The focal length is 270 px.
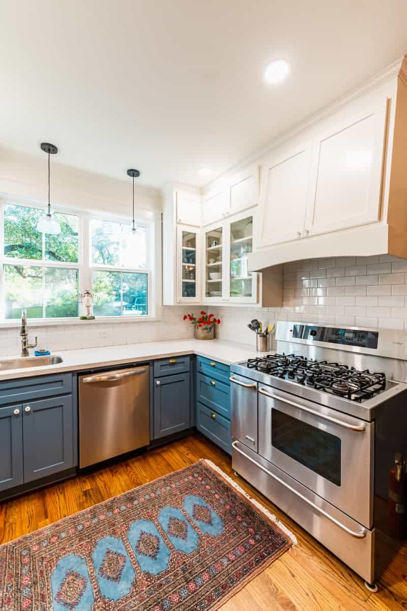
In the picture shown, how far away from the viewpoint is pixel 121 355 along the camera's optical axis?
241 cm

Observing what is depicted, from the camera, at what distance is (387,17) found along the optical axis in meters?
1.25

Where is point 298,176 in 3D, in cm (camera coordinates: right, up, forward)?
(71, 96, 201)

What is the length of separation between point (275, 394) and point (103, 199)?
8.43 ft

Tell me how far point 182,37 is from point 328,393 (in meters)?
1.99

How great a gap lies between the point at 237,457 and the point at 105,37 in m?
2.75

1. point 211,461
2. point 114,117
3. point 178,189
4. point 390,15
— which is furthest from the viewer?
point 178,189

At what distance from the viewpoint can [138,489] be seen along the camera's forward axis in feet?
6.61

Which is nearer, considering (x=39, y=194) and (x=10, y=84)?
(x=10, y=84)

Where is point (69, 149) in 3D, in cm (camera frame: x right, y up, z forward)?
(-117, 136, 234)

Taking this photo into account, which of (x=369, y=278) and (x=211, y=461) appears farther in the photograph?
(x=211, y=461)

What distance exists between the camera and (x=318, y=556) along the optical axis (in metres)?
1.48

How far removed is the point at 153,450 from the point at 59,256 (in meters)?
2.13

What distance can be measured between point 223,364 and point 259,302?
0.64 metres

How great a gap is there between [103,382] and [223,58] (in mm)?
2320

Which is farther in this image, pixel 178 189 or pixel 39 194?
pixel 178 189

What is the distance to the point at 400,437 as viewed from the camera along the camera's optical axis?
59.7 inches

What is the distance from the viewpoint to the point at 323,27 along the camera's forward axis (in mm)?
1303

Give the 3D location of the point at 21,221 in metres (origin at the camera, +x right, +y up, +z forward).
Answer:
(-1.74, 0.81, 2.57)

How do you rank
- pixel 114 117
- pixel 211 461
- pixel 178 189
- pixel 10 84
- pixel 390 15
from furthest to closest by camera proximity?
pixel 178 189
pixel 211 461
pixel 114 117
pixel 10 84
pixel 390 15

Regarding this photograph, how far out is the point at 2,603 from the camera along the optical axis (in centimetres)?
125

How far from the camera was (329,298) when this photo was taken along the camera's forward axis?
7.10 feet

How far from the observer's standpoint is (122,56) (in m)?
1.46
